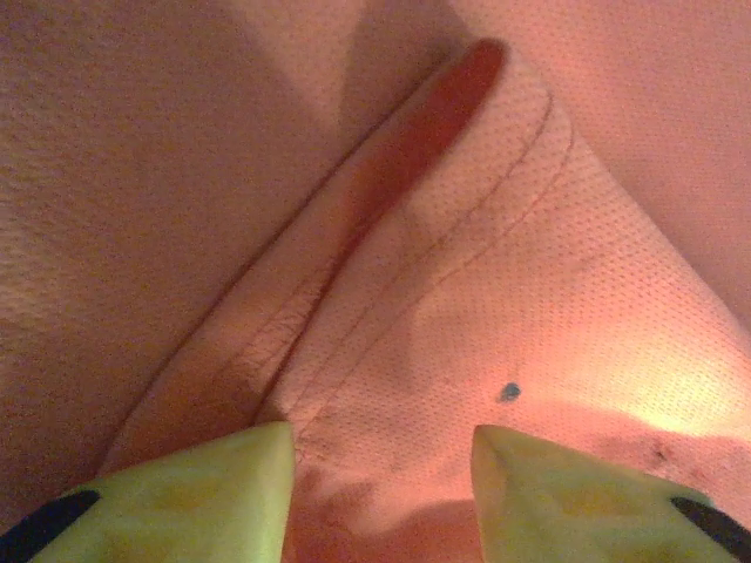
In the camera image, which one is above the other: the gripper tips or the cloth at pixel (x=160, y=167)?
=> the cloth at pixel (x=160, y=167)
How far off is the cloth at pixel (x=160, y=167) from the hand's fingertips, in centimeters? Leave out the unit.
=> 6.6
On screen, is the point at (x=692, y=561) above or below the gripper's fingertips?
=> below
